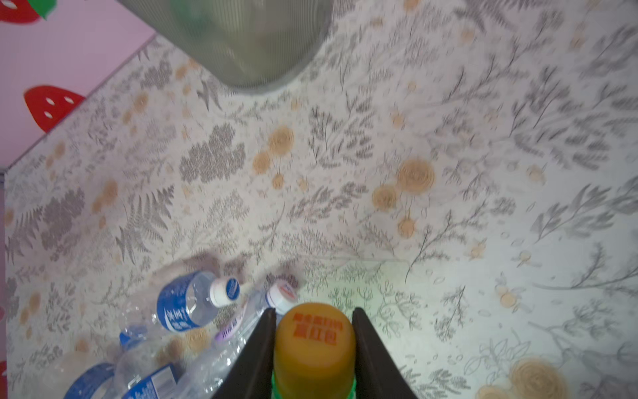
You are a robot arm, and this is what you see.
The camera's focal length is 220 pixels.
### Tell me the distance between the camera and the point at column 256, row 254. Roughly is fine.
0.31 meters.

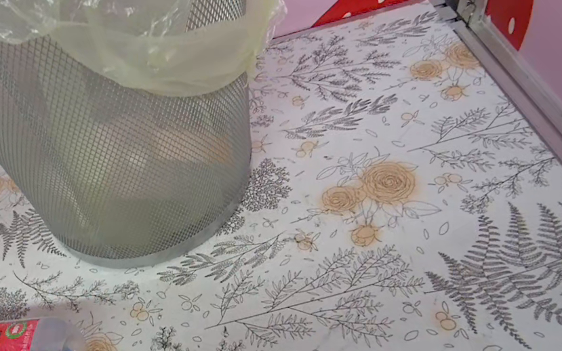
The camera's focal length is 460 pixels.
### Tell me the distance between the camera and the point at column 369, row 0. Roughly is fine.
0.63 meters.

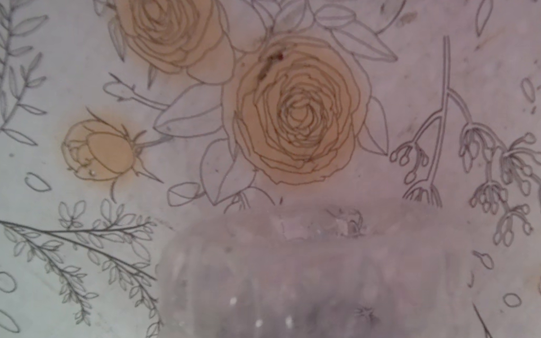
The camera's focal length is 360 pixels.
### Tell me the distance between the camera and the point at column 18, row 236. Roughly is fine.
0.12 meters.

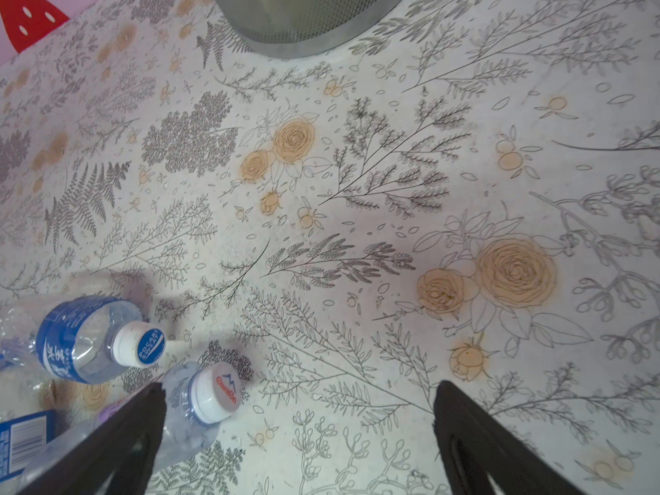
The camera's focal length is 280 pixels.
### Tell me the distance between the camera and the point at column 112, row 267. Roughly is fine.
0.27 meters.

